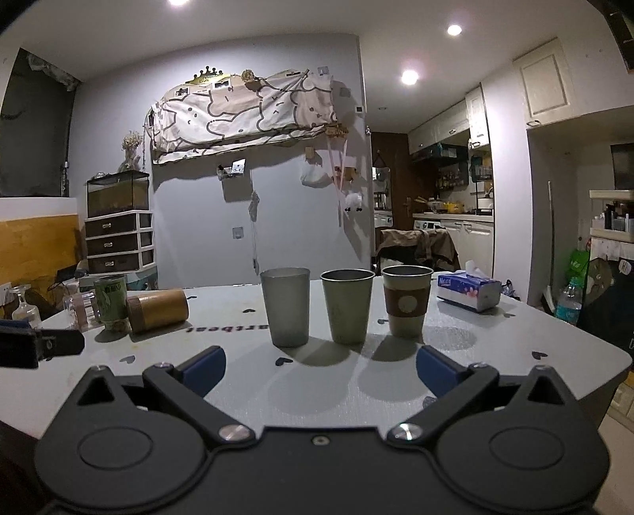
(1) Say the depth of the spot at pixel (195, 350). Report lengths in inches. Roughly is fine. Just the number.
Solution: 17
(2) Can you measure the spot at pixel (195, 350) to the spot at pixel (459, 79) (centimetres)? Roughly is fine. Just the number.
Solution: 235
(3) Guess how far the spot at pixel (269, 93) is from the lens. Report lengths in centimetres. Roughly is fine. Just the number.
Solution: 125
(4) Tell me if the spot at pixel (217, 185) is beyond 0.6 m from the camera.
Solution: yes
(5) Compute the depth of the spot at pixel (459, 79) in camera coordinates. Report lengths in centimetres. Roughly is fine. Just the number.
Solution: 167
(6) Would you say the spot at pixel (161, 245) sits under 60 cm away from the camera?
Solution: no
